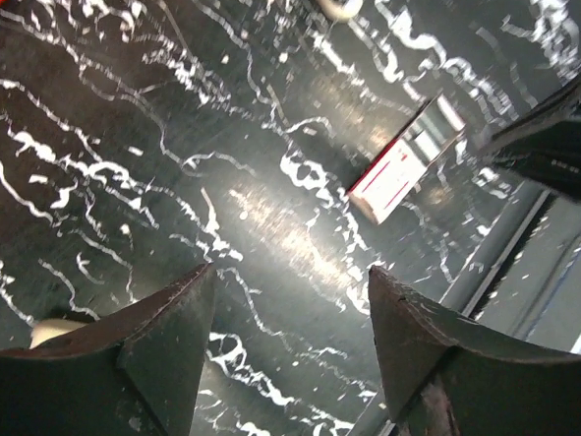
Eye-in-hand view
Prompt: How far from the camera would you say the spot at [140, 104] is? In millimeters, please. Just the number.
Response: 294

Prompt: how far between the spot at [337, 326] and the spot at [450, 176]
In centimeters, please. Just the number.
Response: 17.9

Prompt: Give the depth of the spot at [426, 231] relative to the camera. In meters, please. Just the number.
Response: 0.358

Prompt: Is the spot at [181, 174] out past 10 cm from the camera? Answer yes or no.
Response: yes

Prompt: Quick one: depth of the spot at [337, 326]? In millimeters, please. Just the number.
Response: 334

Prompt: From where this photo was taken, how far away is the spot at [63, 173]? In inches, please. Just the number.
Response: 11.0

